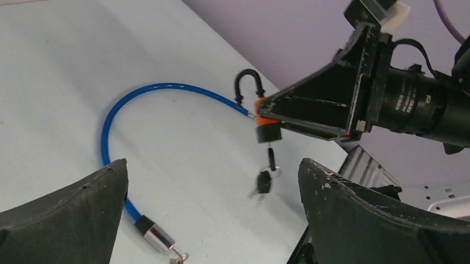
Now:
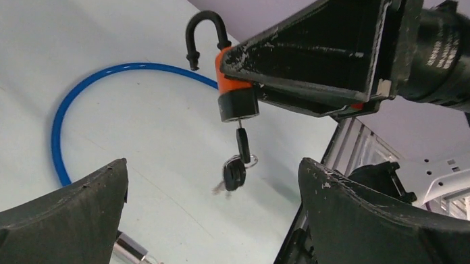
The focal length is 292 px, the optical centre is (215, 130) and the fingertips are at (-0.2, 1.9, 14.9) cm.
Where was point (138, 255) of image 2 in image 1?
[167, 244]
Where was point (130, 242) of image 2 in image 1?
[162, 231]
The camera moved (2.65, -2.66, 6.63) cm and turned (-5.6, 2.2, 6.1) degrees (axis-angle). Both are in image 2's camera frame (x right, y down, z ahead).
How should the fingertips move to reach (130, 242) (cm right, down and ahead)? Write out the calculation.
In image 1: (162, 231)
Lens distortion: small
Corrected for the turn = (162, 231) rotated by (5.6, -2.2, -6.1) degrees = (161, 206)
Shift in y = 206 - 242 = -36 px
Pixels from centre = 206 - 130 = 76 px
Depth = (focal length * move down - pixels from centre * move ahead) / shift = (292 * (-2.66) - 76 * 6.63) / (-36) = (-776.72 - 503.88) / (-36) = -1280.6 / (-36) = 35.6 cm
Right of the camera = (x - centre x) * depth / focal length = (130 - 215) * 35.6 / 292 = -10.4 cm
Down from the camera = (y - centre y) * depth / focal length = (242 - 130) * 35.6 / 292 = 13.7 cm
Offset = (right, down, depth) - fingertips = (-10.4, 13.7, 35.6) - (-0.2, 1.9, 14.9) = (-10.2, 11.8, 20.7) cm
If I closed now, would that point be between the fingertips? no
